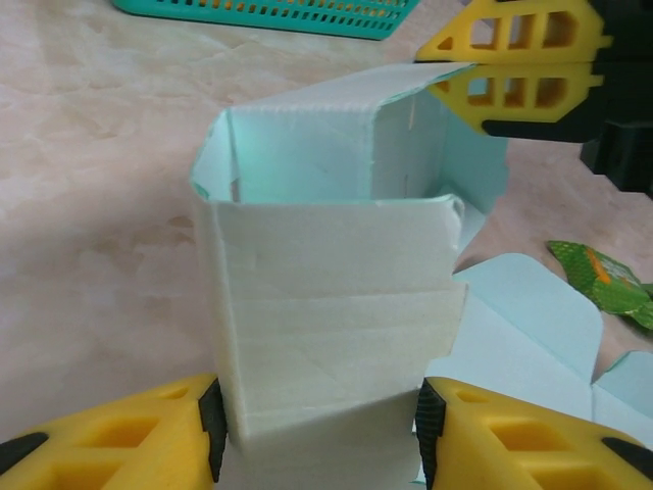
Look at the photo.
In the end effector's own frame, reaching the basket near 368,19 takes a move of 45 mm to the right, 102 mm up and 387 mm forward.
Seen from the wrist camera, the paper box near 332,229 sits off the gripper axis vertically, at 46 mm up.
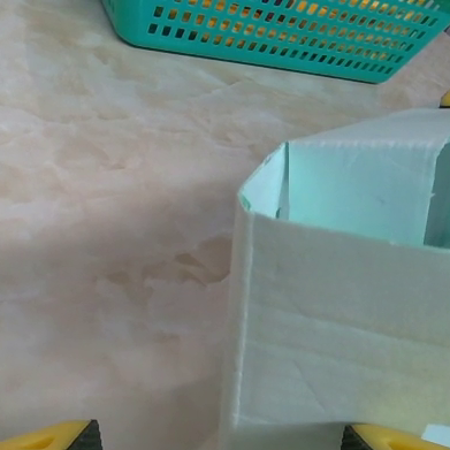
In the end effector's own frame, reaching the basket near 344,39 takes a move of 104 mm to the right, 88 mm up and 363 mm forward.
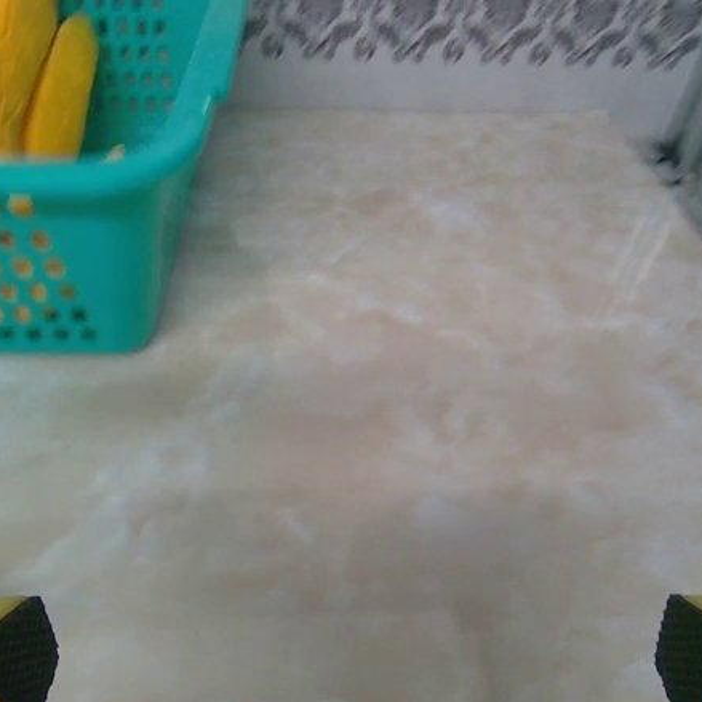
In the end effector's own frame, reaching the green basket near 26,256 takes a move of 109 mm to the left, 23 mm up and 137 mm forward.
